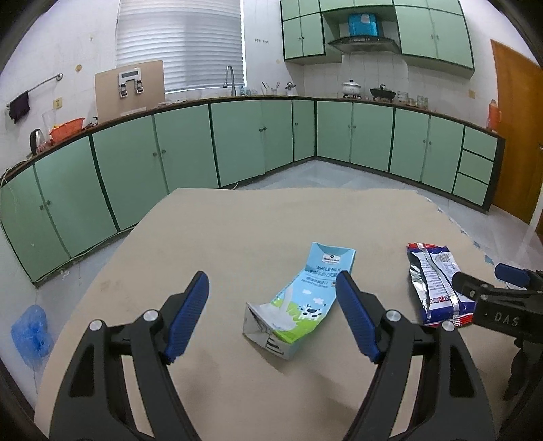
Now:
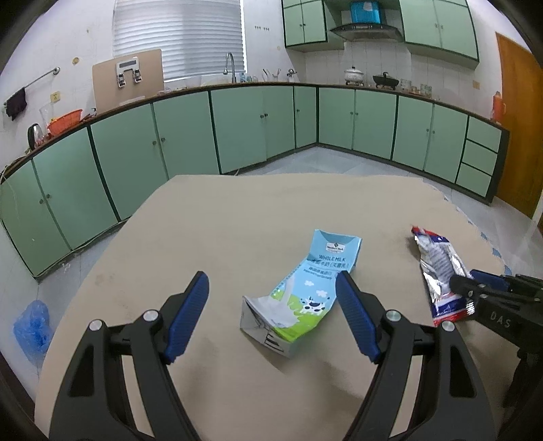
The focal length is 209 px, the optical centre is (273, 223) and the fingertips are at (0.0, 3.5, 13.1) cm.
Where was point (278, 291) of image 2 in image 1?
[278, 299]
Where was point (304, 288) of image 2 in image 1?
[302, 296]
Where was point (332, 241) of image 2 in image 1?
[328, 253]
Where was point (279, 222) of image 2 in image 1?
[279, 235]
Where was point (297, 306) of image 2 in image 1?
[295, 312]
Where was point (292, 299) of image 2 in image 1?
[291, 306]
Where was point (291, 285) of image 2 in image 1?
[290, 293]
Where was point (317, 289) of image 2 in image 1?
[314, 297]
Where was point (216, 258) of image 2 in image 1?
[216, 267]
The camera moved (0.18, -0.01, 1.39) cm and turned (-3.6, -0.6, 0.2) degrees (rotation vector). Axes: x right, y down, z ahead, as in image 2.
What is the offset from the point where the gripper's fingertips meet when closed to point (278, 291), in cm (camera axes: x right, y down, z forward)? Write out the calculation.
In image 1: (278, 299)
Lens distortion: small
Without the rotation = (278, 299) rotated by (3.6, 0.6, -0.2) degrees = (280, 284)
Disparity in y = 284 - 291 = -7 px, too small to triangulate
Depth by eye ~ 16.5 cm
Right of the camera ~ 0.4 cm
Down from the camera ~ 5.7 cm
Offset = (right, down, depth) - fingertips = (0.4, 5.7, 16.5) - (0.0, 3.5, 13.1) = (0.4, 2.2, 3.4) cm
Between the fingers? no
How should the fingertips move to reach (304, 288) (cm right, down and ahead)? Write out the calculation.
In image 1: (302, 296)
Lens distortion: small
Without the rotation = (302, 296) rotated by (3.6, 0.6, -0.2) degrees = (304, 282)
Disparity in y = 282 - 288 = -6 px, too small to triangulate
Depth by eye ~ 16.3 cm
Right of the camera ~ 2.6 cm
Down from the camera ~ 5.3 cm
Offset = (right, down, depth) - fingertips = (2.6, 5.3, 16.3) - (0.0, 3.5, 13.1) = (2.6, 1.8, 3.2) cm
Between the fingers? no
